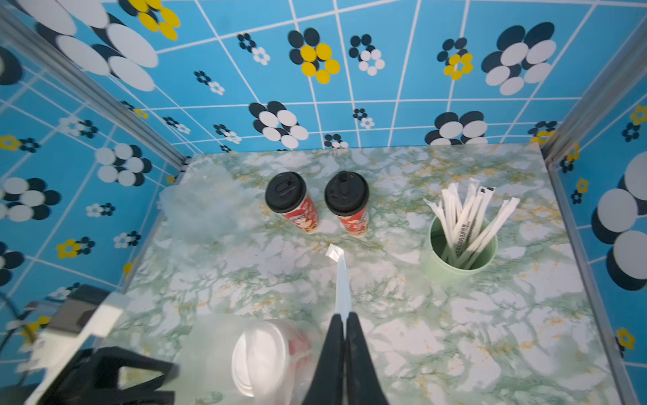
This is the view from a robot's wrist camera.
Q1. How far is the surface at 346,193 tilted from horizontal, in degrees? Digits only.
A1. 14

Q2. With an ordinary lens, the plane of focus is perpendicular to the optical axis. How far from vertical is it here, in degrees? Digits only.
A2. 59

